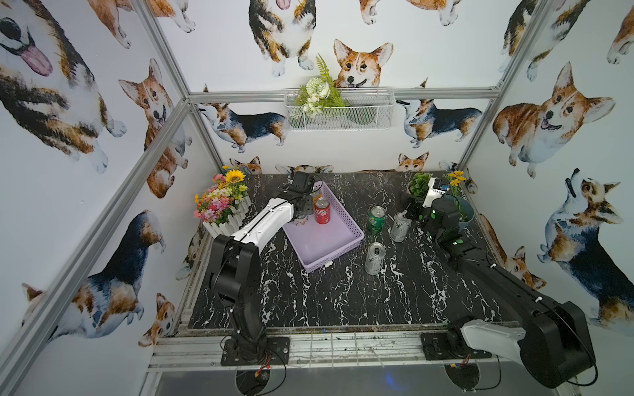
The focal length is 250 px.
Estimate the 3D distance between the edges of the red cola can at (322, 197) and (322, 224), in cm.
12.4
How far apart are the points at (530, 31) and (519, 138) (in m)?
0.34
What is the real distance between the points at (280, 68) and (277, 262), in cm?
71.5
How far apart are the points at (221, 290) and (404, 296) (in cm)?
61.6
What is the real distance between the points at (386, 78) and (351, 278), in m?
0.75
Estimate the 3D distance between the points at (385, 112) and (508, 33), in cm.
45.8
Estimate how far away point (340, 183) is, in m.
1.21
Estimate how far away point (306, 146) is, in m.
1.16
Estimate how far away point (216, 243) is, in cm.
49.2
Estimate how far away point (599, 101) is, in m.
0.62
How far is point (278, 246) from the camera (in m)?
0.99
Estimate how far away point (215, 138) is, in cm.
110.0
